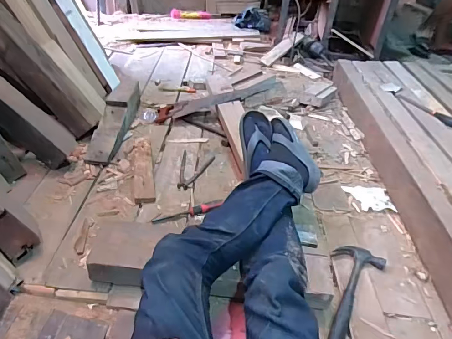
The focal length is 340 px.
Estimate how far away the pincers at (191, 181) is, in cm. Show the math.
Edges: (185, 150), (178, 189)
Real size ≈ 14.5 cm
Apparent size = √((185 - 178)² + (189 - 150)²) = 40 px
Distance = focal length · real size / apparent size = 340 · 14.5 / 40 = 123.2 cm
